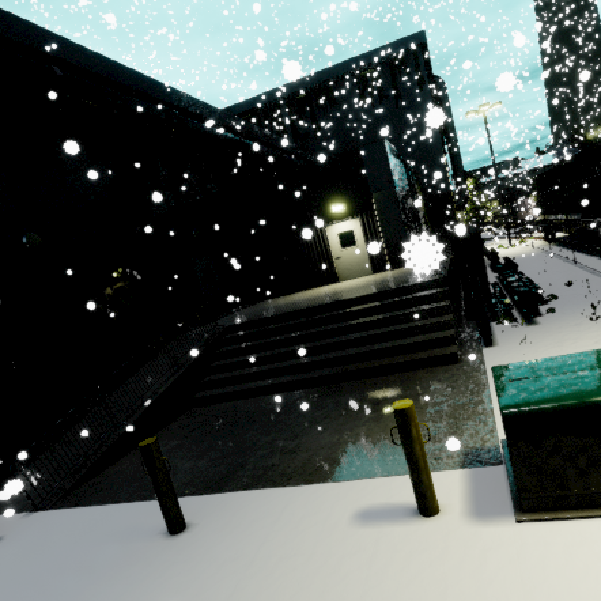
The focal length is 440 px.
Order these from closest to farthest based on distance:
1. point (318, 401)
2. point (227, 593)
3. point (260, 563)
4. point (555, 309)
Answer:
point (227, 593), point (260, 563), point (318, 401), point (555, 309)

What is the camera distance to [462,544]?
11.8 ft

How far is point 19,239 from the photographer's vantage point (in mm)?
11990

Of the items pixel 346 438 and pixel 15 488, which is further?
pixel 346 438

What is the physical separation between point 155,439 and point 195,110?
17.4 meters

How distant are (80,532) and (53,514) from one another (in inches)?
46.0

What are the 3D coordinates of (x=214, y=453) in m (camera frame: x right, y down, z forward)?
(-1.44, 2.64, 7.61)

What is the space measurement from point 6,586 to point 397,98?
33430 mm

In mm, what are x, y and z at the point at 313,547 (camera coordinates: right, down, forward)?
(145, 2424, 4205)

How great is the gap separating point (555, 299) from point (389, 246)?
23.5ft

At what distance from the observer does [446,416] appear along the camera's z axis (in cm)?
632

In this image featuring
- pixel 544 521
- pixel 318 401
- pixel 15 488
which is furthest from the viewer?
pixel 318 401

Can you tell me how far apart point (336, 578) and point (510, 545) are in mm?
1511

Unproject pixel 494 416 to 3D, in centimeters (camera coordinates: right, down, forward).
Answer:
(278, 166, 591)

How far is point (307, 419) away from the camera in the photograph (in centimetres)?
789

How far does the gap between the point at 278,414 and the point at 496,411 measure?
4.22 m

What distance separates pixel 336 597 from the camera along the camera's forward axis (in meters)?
3.50

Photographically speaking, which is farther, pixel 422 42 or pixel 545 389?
pixel 422 42

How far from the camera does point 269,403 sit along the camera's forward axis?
954 cm

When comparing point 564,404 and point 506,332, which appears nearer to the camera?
point 564,404

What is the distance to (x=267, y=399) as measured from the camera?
9900 millimetres

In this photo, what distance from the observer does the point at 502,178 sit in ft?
222

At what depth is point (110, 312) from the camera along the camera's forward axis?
46.2 ft
